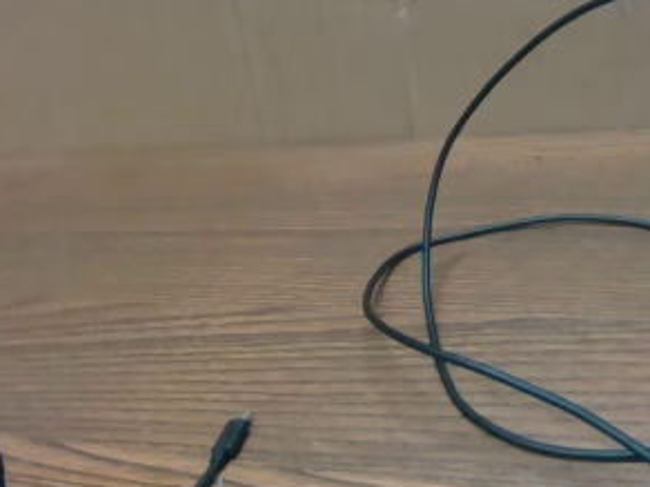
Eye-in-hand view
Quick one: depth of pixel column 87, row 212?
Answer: approximately 24.8 in
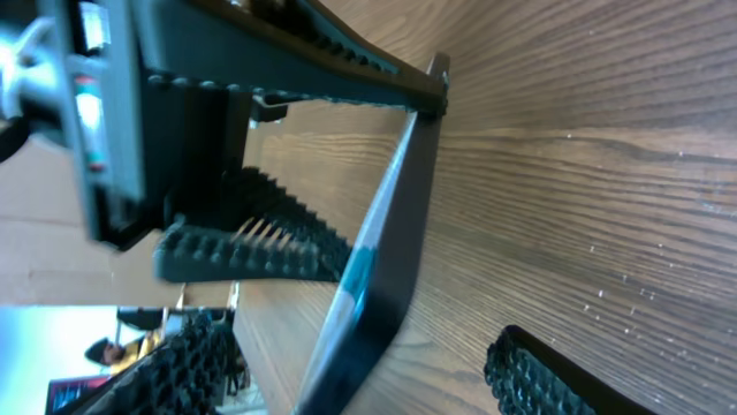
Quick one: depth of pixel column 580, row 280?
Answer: approximately 7.8 in
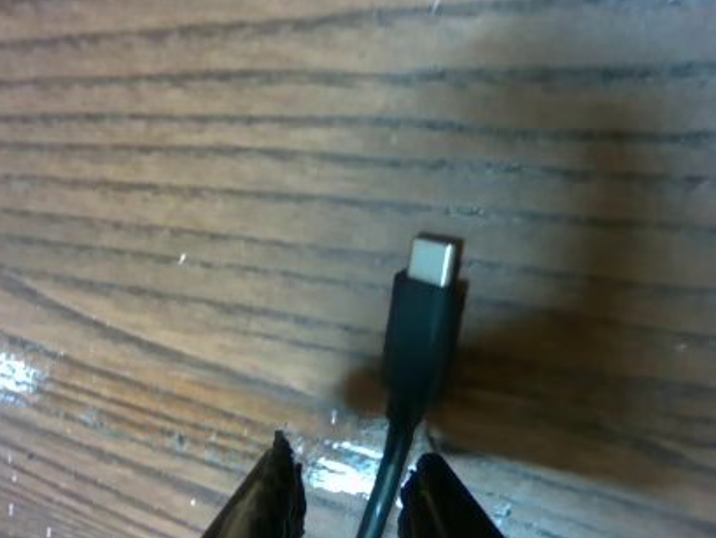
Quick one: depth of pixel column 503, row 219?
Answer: approximately 3.7 in
